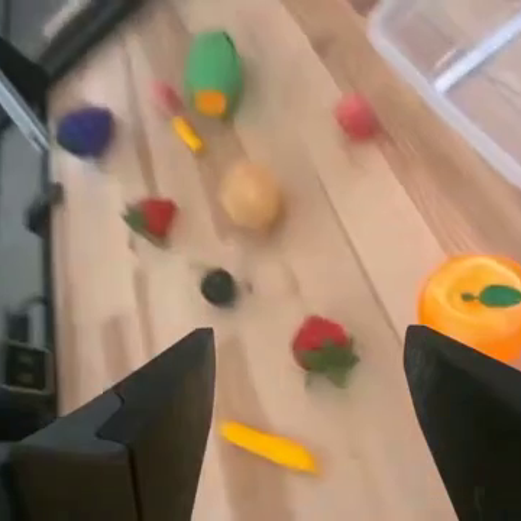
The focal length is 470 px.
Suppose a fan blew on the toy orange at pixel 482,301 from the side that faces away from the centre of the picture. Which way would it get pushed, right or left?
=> Left
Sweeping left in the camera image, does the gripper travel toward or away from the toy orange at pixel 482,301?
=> Away from
